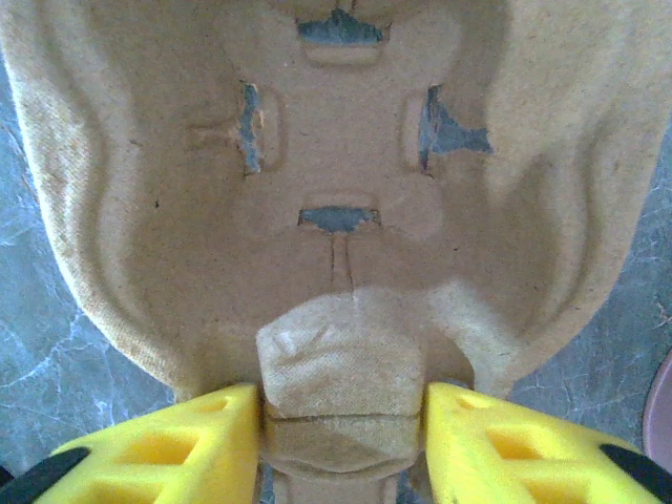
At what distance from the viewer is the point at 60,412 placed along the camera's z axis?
128 mm

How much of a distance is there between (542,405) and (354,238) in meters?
0.090

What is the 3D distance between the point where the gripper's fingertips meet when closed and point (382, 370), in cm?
1.8

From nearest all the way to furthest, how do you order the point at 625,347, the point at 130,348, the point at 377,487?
1. the point at 130,348
2. the point at 377,487
3. the point at 625,347

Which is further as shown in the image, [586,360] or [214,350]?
[586,360]

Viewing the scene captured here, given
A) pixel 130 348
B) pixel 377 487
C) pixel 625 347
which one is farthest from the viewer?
pixel 625 347

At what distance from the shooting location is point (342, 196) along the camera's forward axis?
11.1 centimetres

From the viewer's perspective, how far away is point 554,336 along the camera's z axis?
8.1cm

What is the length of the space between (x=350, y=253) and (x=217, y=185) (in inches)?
1.41

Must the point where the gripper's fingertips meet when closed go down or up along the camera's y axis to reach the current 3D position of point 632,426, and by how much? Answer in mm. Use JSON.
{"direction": "down", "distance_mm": 26}

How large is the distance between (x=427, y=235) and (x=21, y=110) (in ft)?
0.280

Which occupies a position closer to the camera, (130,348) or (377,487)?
(130,348)

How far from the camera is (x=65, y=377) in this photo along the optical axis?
0.125 meters

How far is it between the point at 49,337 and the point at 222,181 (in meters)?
0.075

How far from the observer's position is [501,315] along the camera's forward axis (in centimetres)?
8.5

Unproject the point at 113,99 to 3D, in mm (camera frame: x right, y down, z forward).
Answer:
(-38, -25, 69)

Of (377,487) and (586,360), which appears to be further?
(586,360)

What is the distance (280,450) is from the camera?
85 mm

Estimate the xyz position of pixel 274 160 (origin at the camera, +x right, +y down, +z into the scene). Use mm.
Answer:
(-17, -23, 108)

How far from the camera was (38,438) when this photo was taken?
130 millimetres

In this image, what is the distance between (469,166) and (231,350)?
71mm

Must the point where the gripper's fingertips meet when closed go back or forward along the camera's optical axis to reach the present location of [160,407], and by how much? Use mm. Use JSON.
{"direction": "forward", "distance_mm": 36}

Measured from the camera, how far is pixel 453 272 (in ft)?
0.310

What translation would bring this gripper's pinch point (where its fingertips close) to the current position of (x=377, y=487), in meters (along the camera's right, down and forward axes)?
(0.009, 0.023, 0.006)

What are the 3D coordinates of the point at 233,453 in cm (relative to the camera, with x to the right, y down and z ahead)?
(-1.8, 3.4, 6.9)

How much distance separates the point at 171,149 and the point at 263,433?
0.063m

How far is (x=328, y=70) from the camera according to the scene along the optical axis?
0.103m
